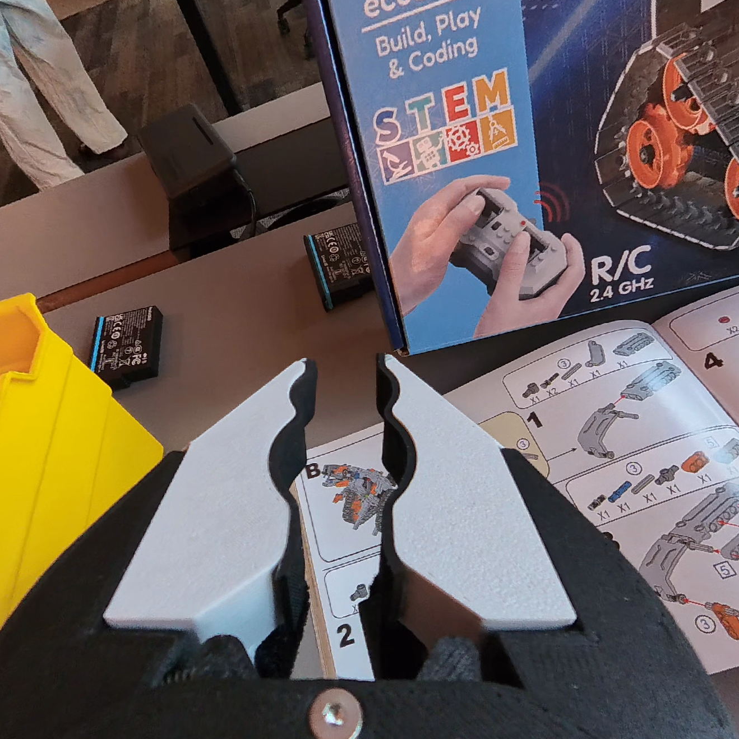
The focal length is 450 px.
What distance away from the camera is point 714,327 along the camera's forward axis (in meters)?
0.201

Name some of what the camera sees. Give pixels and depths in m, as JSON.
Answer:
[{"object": "robot kit box", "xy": [568, 97], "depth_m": 0.164}, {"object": "yellow bin", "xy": [3, 447], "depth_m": 0.129}, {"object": "grey desk", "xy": [230, 330], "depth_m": 0.272}, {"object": "open instruction booklet", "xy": [684, 458], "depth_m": 0.163}]

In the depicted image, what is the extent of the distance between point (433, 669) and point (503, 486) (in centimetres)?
3.8

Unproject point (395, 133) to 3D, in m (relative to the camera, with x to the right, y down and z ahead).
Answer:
(0.008, -0.082, 0.168)

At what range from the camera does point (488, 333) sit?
19.1 cm

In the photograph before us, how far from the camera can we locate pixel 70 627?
5.8cm

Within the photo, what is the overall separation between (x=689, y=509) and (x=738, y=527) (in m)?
0.013

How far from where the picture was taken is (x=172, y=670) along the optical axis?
56 millimetres

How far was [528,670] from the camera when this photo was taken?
56mm

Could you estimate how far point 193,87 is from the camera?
2.288 metres

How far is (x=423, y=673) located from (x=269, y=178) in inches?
14.17

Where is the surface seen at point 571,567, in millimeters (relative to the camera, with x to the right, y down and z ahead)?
(31, 31, 70)

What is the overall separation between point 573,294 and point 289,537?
156 millimetres

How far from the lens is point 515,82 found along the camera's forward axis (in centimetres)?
16.2

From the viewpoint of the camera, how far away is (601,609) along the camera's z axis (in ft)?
0.209
